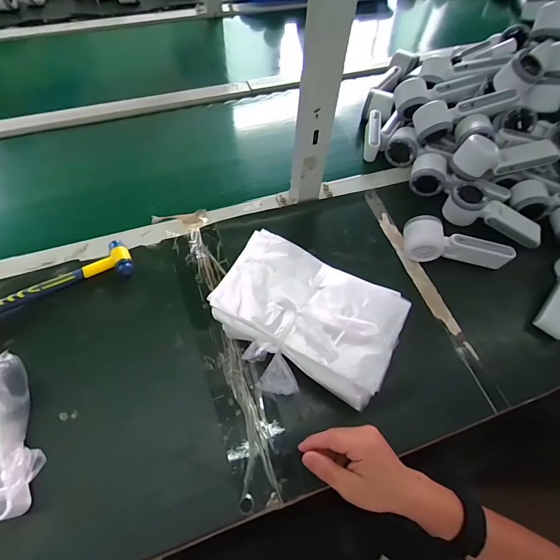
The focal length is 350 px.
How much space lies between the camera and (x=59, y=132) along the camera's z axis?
68.5 centimetres

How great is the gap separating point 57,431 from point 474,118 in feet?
2.531

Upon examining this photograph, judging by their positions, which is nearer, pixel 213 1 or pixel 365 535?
pixel 365 535

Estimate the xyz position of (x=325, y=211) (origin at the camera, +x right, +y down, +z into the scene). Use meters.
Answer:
(0.078, -0.117, 0.606)

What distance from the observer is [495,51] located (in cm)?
63.0

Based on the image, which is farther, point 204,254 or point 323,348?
point 204,254

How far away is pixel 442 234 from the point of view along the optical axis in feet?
1.782

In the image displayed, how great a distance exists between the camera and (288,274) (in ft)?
1.579

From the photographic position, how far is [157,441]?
0.443m

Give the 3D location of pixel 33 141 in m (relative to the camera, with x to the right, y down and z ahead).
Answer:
(-0.465, -0.262, 0.667)

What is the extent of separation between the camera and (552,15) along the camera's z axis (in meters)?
0.621

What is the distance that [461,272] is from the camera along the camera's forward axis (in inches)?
22.82

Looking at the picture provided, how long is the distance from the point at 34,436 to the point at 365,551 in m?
0.478

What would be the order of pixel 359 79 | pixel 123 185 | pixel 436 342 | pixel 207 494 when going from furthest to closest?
pixel 359 79 > pixel 123 185 > pixel 436 342 > pixel 207 494

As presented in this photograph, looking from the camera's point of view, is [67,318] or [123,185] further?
[123,185]

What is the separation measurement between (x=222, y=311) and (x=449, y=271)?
377mm

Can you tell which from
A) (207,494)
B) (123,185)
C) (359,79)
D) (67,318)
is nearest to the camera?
(207,494)

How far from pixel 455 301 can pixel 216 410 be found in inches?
15.21

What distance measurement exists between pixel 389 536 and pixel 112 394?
17.51 inches

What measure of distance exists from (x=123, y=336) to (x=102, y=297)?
0.066m

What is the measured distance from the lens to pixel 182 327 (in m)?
0.504

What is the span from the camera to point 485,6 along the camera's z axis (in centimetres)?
107.0

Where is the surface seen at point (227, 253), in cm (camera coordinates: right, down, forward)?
(-8.1, -4.1, 55.0)
